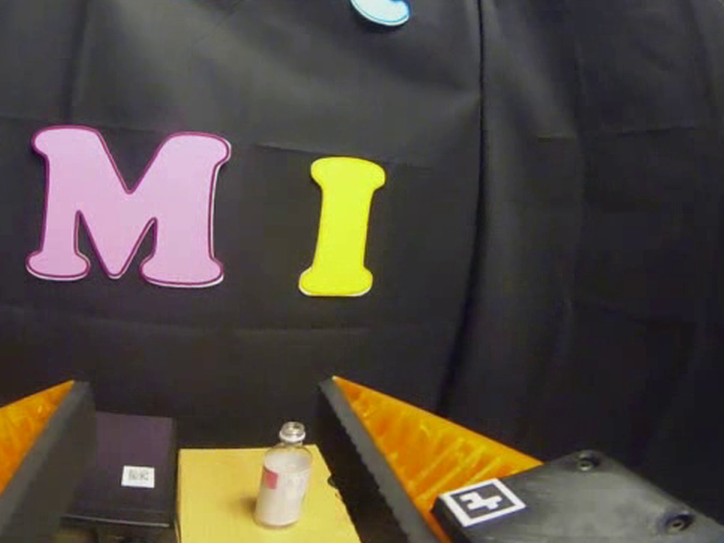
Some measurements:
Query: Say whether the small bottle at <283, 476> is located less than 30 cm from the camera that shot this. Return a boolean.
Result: false
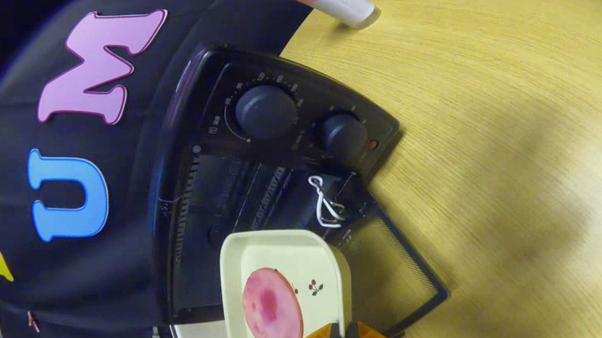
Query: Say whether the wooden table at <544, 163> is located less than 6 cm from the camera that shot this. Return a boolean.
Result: false
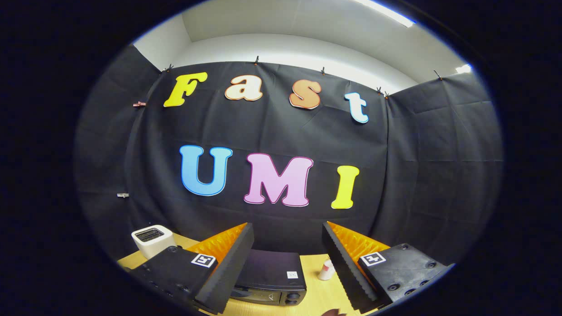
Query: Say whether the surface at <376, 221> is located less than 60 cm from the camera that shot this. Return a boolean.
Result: false
